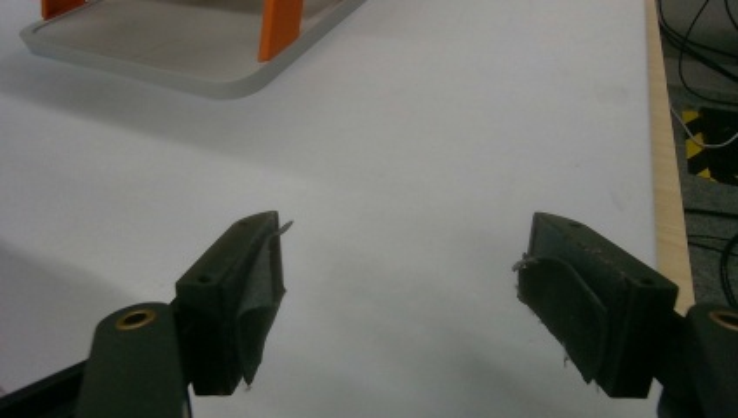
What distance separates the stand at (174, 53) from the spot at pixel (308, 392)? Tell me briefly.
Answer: About 10.2 inches.
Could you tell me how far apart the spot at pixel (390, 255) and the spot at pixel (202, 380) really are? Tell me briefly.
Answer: approx 3.8 inches
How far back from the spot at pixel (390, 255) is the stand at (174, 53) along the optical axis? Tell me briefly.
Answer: Roughly 4.6 inches farther from the camera.
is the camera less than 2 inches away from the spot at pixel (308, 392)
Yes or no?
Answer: no
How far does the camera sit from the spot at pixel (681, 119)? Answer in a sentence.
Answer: I'd say 48.2 inches.
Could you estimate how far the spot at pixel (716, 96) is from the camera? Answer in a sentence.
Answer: I'd say 51.1 inches.
